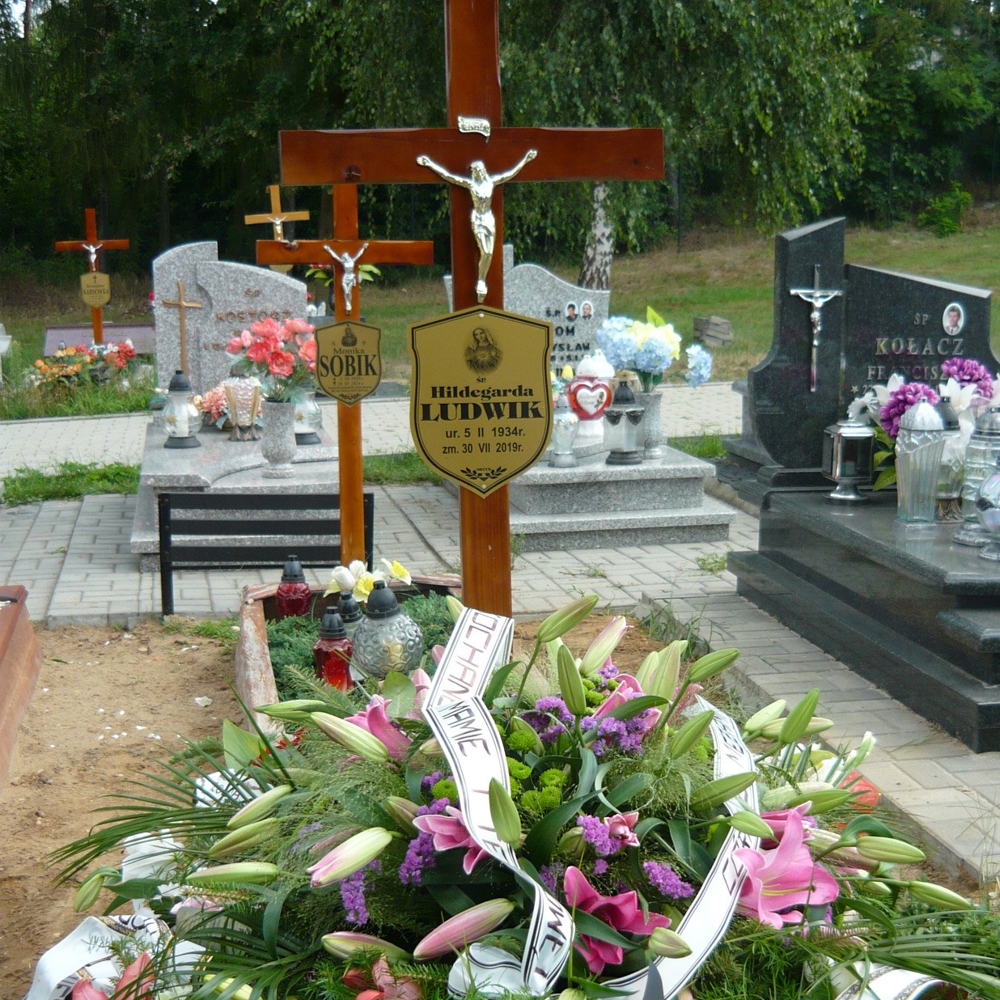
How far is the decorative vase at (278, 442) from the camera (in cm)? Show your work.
Opposite edges: (278, 401), (278, 476)
Real size ~ 31.4 cm
Size in pixels = 476 - 401 = 75 px
Focal length ~ 1580 px
Depth = focal length * real size / size in pixels = 1580 * 31.4 / 75 = 661.5 cm
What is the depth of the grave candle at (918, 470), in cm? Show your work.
Opposite edges: (924, 398), (909, 525)
Real size ~ 39.2 cm
Size in pixels = sqrt((924 - 909)**2 + (525 - 398)**2) = 128 px
Depth = focal length * real size / size in pixels = 1580 * 39.2 / 128 = 483.9 cm
